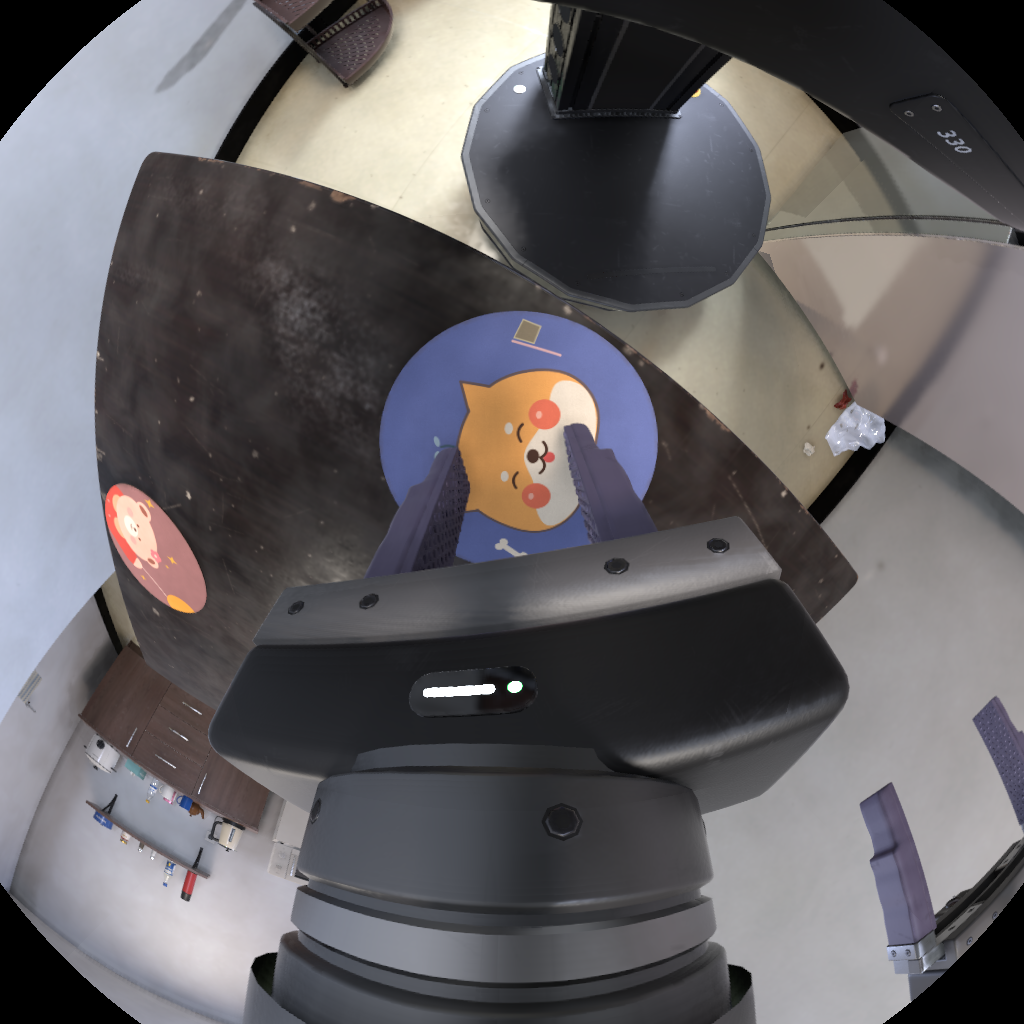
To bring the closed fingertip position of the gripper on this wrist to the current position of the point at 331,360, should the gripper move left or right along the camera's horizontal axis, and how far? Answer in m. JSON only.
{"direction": "left", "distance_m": 0.101}

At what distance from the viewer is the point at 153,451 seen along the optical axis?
20.6 cm

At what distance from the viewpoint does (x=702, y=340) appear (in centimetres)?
82.7

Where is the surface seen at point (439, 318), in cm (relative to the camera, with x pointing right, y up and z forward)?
(-3.6, 9.7, 17.2)

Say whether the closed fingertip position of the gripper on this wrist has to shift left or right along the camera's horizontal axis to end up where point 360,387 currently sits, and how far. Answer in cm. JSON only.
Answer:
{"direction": "left", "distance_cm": 8.5}

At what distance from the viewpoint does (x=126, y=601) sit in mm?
311

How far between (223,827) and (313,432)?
120.54 inches

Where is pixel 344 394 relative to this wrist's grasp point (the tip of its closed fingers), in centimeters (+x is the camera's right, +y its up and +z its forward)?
(-9.5, 3.9, 0.8)

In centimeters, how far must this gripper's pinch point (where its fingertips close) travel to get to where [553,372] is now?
4.9

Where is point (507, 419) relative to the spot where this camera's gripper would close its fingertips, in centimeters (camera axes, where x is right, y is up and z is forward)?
(-0.4, 2.3, 1.4)

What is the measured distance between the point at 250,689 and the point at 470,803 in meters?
0.05

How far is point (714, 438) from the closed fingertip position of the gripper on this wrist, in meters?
0.12

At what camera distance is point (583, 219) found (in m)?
0.51

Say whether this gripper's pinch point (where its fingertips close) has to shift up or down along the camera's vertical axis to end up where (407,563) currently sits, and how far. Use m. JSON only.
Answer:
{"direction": "down", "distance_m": 0.041}

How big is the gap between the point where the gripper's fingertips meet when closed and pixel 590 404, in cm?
5.1

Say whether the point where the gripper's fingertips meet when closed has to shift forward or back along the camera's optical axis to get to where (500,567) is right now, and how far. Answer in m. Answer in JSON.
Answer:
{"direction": "back", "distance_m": 0.108}

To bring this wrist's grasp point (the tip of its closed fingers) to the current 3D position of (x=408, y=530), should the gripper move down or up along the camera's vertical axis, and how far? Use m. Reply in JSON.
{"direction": "down", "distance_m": 0.032}

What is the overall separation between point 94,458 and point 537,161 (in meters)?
1.41

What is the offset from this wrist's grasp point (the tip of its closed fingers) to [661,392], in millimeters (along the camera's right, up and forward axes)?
(80, 39, 6)

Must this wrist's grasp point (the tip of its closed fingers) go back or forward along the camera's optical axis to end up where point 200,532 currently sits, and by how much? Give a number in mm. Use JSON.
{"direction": "forward", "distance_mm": 61}
